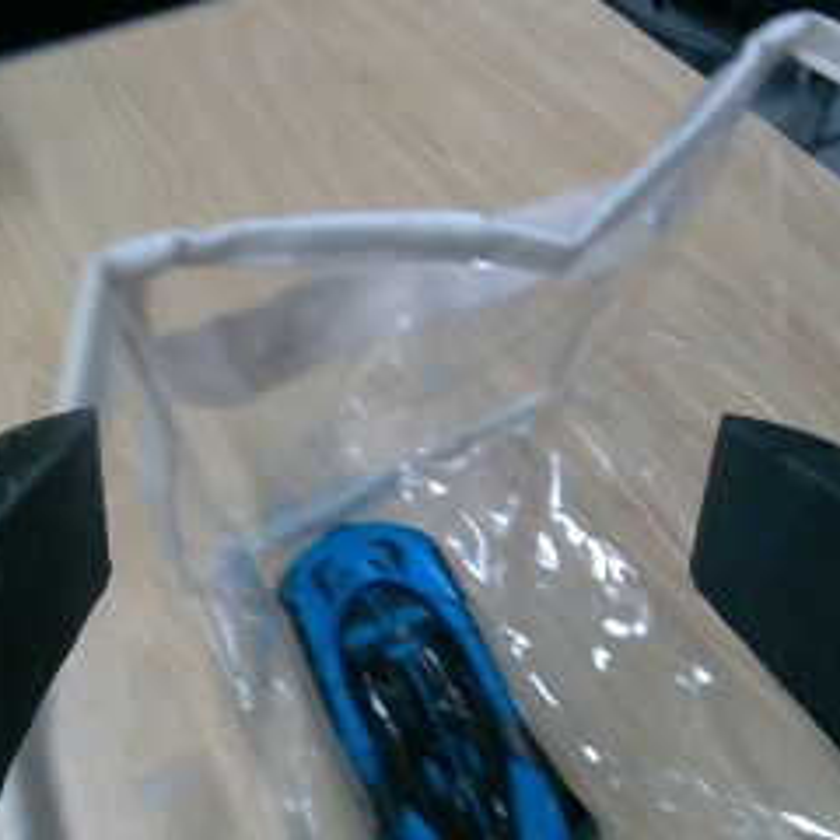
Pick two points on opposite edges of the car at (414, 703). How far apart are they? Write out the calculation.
Real size ≈ 6.1 cm
Endpoints: (343, 743), (490, 662)
Apparent size = √((490 − 343)² + (743 − 662)²) = 168 px
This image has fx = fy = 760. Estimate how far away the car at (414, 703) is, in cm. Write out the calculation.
Distance from the camera = focal length × real size / apparent size = 760 × 6.1 / 168 = 27.6 cm
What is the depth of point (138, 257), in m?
0.139
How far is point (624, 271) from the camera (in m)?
0.414
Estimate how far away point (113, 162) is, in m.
0.473
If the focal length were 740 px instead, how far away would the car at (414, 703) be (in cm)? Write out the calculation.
Distance from the camera = focal length × real size / apparent size = 740 × 6.1 / 168 = 26.9 cm
